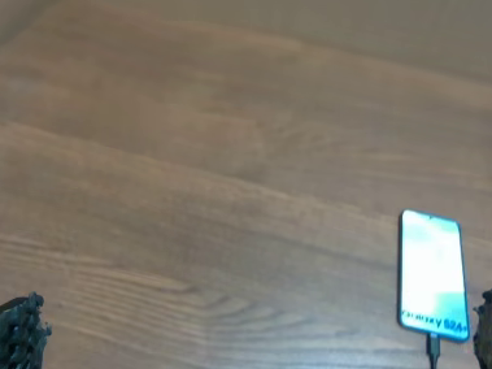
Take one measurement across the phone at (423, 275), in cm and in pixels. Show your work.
Physical span ≈ 8.0 cm
Edge pixels: (399, 275), (464, 275)
Span in pixels = 464 - 399 = 65 px
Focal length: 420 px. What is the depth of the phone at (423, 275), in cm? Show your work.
Depth = focal length · physical span / span in pixels = 420 · 8.0 / 65 = 51.7 cm
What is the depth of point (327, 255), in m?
0.510
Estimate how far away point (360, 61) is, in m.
0.781
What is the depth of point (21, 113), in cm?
62.4
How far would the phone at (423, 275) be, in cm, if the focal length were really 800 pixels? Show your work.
Depth = focal length · physical span / span in pixels = 800 · 8.0 / 65 = 98.5 cm
